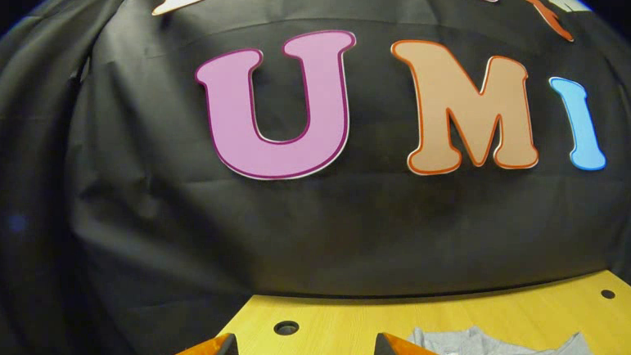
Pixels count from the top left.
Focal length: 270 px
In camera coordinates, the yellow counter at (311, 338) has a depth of 399 mm.
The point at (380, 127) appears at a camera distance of 429 mm.
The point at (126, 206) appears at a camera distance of 461 mm.
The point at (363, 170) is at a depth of 437 mm.
